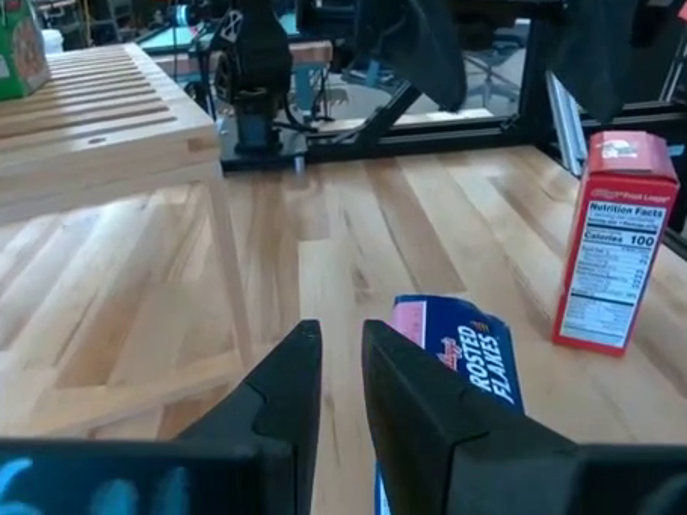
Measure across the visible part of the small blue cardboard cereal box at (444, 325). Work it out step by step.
Physical span ~ 4.7 cm
Edges: (398, 296), (515, 370)
Span in pixels = sqrt((515 - 398)**2 + (370 - 296)**2) = 138 px
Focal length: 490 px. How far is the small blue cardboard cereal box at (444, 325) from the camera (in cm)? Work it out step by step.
Depth = focal length * physical span / span in pixels = 490 * 4.7 / 138 = 16.7 cm
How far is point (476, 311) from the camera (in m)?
0.165
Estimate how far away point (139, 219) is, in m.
0.535
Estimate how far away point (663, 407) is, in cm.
27.4
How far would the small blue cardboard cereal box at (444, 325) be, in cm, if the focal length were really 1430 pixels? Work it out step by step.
Depth = focal length * physical span / span in pixels = 1430 * 4.7 / 138 = 48.7 cm
